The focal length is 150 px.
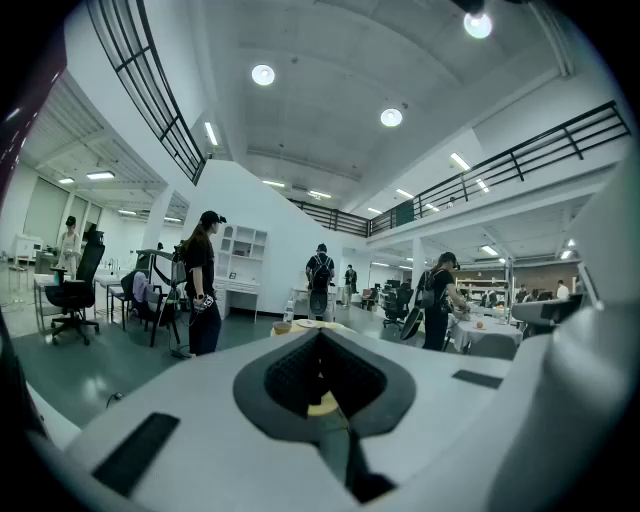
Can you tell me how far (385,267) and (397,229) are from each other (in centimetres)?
372.3

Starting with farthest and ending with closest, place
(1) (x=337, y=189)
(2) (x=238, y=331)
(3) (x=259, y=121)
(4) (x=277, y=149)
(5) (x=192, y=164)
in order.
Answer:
1. (1) (x=337, y=189)
2. (4) (x=277, y=149)
3. (3) (x=259, y=121)
4. (5) (x=192, y=164)
5. (2) (x=238, y=331)

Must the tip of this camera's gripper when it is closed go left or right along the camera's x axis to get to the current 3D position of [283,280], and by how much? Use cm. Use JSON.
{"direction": "left", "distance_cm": 81.5}

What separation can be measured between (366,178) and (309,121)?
11.731 ft

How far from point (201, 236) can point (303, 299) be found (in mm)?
2237

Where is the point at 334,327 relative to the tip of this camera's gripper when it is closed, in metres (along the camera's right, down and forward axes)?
(0.109, 0.481, 0.920)

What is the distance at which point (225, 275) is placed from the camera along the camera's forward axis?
9.554 feet

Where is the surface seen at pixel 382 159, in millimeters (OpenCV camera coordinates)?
(2538, -3769, 5128)

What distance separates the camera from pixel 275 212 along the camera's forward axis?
11.303 ft

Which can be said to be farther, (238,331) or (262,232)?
(262,232)

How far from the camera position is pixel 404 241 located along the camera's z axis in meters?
4.193

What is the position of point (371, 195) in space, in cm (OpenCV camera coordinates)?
(243.0, -270.4, 643.1)

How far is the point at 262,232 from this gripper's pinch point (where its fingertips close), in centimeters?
339.4

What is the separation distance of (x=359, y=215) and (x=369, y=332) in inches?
302.53

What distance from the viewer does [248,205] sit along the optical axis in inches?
127.74

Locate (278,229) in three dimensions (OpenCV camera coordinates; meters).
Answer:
(-0.936, -0.585, 3.439)

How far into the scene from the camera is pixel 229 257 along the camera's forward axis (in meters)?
2.898

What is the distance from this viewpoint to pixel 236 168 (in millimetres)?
3250

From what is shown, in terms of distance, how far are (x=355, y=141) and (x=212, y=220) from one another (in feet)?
18.906

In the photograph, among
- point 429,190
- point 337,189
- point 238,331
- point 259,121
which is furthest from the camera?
point 337,189

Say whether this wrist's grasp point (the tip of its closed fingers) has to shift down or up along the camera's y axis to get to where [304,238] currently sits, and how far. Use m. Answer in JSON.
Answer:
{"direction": "up", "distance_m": 0.443}

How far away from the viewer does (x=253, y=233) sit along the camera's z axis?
314.2cm

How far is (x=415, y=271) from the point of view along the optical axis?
3.521 metres

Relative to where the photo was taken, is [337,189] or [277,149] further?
[337,189]

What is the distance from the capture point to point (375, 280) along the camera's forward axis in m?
7.365

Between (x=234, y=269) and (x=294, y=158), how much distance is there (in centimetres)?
562.1

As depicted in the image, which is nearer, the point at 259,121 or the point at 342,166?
the point at 259,121
